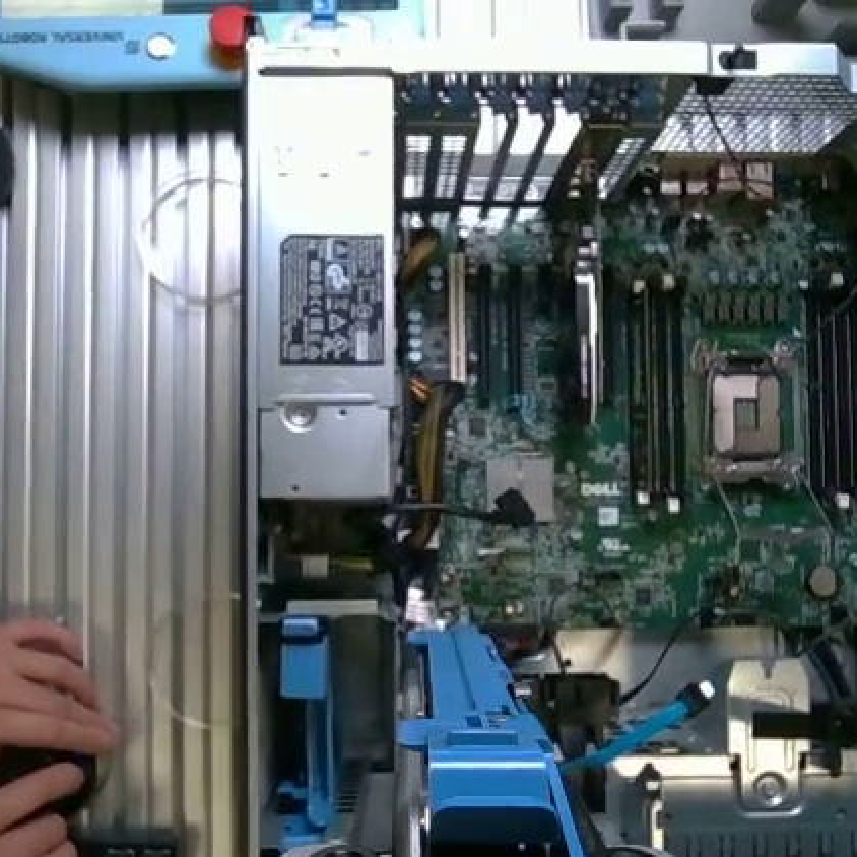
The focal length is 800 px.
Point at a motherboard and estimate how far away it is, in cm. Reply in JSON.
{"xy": [685, 441], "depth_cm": 53.7}
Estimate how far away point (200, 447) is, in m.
0.556
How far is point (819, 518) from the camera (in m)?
0.541
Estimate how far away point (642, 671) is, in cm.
55.1
